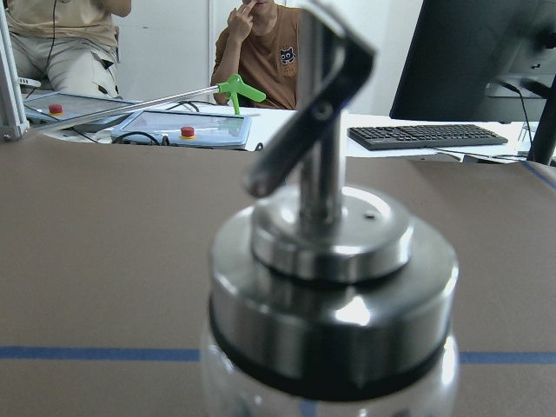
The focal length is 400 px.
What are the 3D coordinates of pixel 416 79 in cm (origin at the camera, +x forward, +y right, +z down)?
(69.3, 23.7, -22.0)

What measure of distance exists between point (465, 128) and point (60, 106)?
1.09 metres

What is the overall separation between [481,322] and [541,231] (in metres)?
0.21

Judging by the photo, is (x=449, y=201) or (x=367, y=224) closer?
(x=367, y=224)

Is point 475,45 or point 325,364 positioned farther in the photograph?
point 475,45

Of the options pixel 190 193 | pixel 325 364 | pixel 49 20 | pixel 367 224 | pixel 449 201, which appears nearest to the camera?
pixel 325 364

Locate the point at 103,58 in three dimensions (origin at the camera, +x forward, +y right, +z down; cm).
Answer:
(144.7, -63.2, -53.6)

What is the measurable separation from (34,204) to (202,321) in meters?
0.26

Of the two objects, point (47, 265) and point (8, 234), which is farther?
point (8, 234)

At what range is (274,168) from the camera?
15.2cm

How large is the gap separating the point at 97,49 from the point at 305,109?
5.182 feet

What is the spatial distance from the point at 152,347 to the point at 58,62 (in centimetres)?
145.6

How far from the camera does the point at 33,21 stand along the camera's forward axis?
141.6cm

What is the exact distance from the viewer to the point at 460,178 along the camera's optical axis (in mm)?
592

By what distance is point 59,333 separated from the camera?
276 millimetres

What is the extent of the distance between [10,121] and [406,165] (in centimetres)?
57.4

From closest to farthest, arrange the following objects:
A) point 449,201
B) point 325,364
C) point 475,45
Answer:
point 325,364
point 449,201
point 475,45

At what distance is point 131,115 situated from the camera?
3.264 feet

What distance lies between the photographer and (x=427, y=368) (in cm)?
16.9

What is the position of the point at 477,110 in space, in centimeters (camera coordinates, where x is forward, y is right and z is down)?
(76.2, 37.6, -18.3)

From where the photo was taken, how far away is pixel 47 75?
4.814 feet

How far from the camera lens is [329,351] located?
14.6 cm

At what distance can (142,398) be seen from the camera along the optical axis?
0.779 feet
